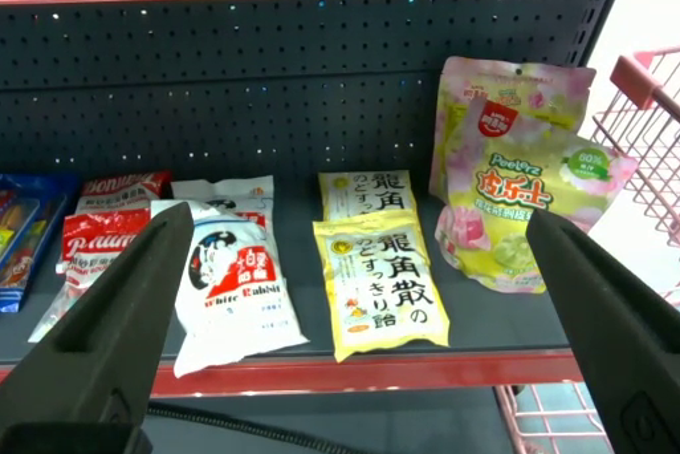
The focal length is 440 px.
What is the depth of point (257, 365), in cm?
39.0
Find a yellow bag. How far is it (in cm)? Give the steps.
Location: (389, 312)
Opposite edges: (328, 292), (430, 275)
Size in the image = sqrt((430 - 328)**2 + (292 - 275)**2) = 103 px
Physical size ~ 10.4 cm
Depth = focal length * physical size / size in the image = 440 * 10.4 / 103 = 44.4 cm
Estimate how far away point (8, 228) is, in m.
0.470
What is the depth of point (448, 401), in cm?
67.3
